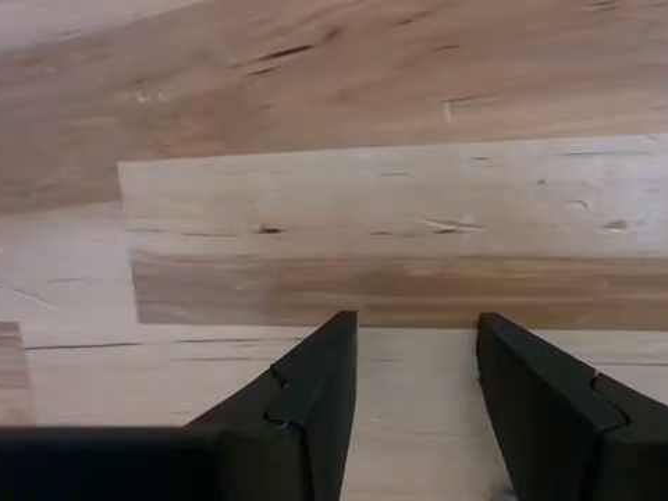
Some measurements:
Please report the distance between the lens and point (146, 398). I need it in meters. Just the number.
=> 0.135
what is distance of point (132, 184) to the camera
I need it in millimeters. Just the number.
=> 122
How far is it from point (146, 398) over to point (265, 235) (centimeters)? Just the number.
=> 6.3
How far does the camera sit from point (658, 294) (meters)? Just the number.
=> 0.089
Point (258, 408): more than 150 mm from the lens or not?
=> Nope.
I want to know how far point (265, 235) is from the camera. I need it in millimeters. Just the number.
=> 114
